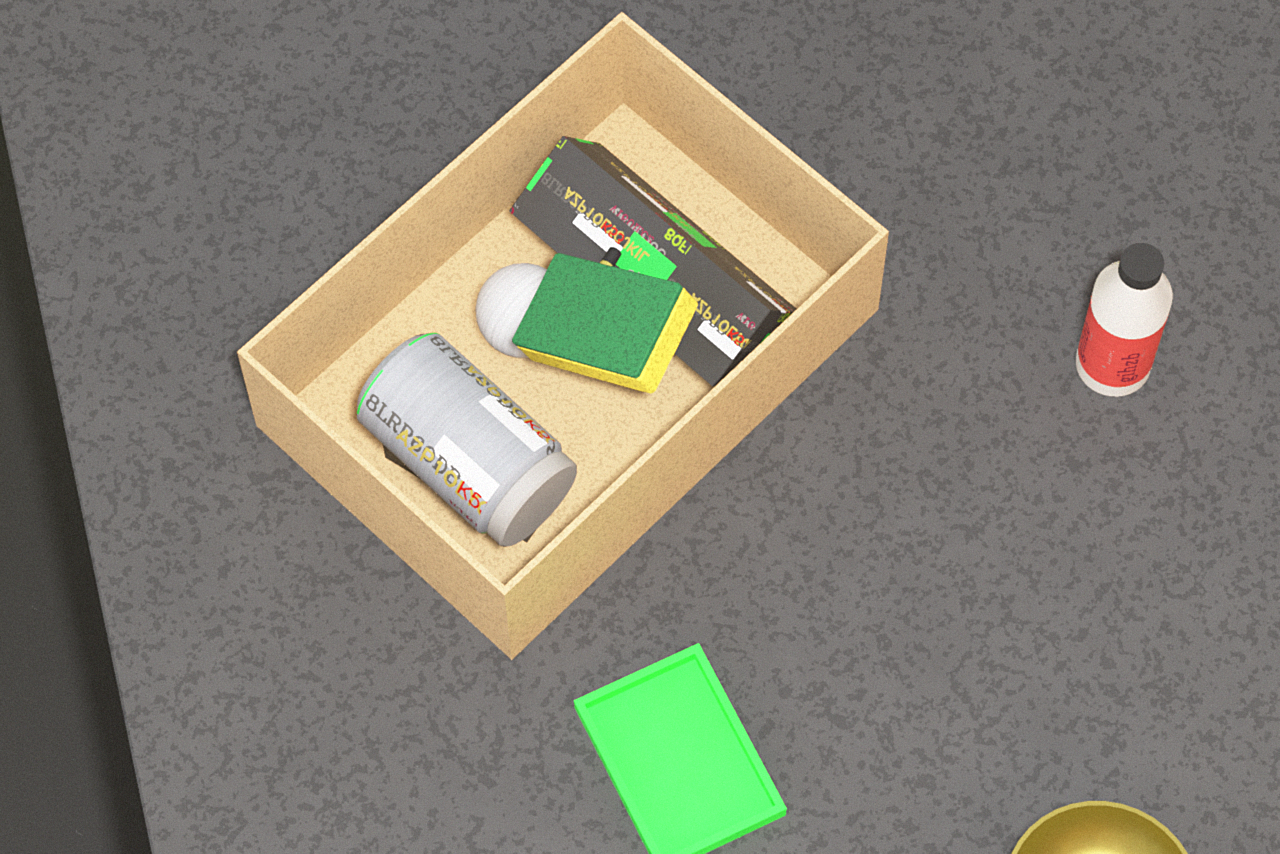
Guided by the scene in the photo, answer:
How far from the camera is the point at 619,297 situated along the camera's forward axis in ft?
7.38

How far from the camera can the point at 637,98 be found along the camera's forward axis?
244.3cm

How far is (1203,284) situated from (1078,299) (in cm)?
9.3

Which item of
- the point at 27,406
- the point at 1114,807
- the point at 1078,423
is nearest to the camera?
the point at 1114,807

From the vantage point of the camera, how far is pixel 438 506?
2330 millimetres

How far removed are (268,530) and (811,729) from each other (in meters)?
0.41

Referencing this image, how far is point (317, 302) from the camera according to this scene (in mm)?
2286

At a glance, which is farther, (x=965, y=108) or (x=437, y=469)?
(x=965, y=108)

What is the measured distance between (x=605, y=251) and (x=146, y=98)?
395 mm

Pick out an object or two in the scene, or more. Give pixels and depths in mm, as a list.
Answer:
- tray (679,756): 2250 mm
- box (653,242): 2324 mm

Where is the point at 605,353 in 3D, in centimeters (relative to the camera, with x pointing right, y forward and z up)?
(-2.4, 223.4, 5.0)

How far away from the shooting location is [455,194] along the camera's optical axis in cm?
234.4

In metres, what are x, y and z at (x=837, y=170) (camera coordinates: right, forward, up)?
(0.148, 2.447, 0.192)

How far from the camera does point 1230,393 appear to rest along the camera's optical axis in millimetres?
2368

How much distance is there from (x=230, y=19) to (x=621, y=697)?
629mm

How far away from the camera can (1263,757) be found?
2.25 meters

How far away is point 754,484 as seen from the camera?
2339 mm
